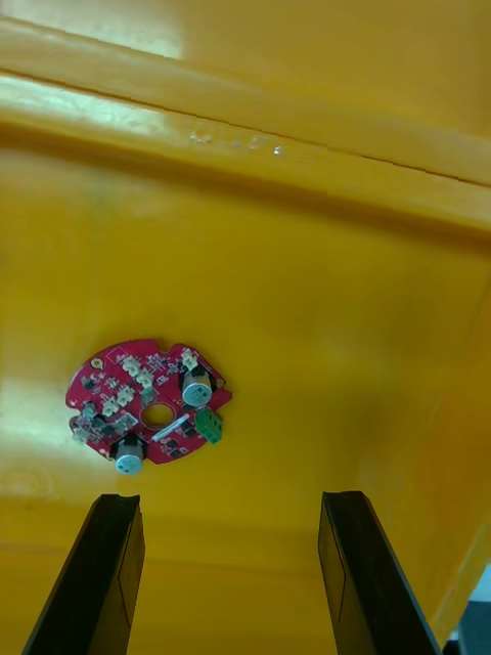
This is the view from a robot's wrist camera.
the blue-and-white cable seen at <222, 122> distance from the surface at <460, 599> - not in view
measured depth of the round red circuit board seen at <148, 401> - 23.3cm
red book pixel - no red book visible
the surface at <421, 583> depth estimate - 24.5cm
